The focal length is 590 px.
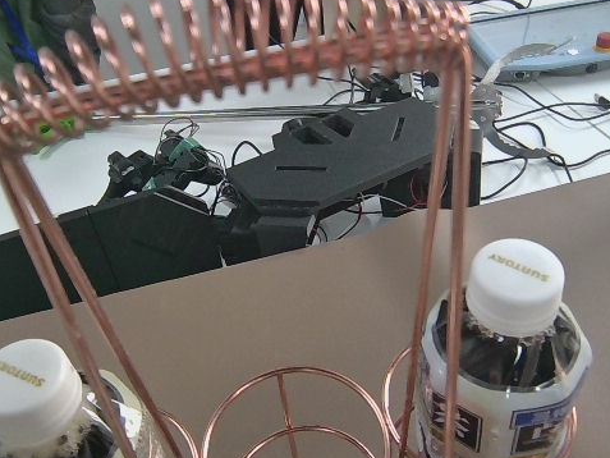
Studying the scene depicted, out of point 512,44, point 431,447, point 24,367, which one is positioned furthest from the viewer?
point 512,44

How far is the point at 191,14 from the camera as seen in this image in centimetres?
11.1

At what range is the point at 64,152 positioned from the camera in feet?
2.987

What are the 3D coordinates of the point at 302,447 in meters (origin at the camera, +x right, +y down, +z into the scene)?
(-0.002, 0.144, 0.393)

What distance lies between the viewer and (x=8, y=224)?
2.574 ft

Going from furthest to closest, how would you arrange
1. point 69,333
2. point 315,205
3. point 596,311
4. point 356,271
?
point 315,205 > point 356,271 > point 596,311 > point 69,333

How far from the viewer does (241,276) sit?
51.7cm

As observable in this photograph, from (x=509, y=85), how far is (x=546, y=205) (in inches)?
16.32

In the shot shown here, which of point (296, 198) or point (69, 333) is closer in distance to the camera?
point (69, 333)

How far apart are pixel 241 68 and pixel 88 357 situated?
0.076 meters

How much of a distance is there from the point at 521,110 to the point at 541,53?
0.114 metres

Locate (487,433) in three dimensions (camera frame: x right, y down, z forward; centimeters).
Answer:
(6.8, 7.6, 22.3)

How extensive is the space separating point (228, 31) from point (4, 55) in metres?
1.224

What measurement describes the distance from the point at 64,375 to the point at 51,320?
1.120 ft

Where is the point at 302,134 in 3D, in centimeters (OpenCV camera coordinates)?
(-0.3, -10.6, 66.9)

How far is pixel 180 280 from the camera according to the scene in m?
0.521

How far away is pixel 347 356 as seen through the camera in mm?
445

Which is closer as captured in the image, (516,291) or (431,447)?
(516,291)

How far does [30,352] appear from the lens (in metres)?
0.194

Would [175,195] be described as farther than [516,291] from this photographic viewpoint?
Yes

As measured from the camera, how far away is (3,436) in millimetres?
188

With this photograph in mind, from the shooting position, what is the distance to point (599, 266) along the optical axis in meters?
0.492
